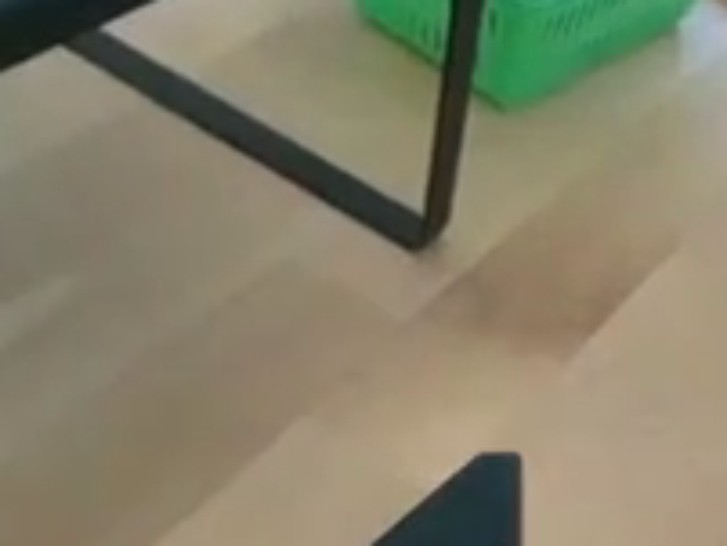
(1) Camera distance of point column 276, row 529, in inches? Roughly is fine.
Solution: Looks like 12 in.
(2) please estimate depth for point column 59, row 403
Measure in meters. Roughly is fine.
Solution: It's about 0.34 m away.
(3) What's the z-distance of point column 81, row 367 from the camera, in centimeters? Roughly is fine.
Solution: Somewhere near 35 cm.
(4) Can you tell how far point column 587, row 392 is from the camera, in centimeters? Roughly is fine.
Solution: Looks like 35 cm.
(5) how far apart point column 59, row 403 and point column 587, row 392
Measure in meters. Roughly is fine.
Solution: About 0.15 m apart.
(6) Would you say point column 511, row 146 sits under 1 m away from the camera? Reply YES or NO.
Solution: YES
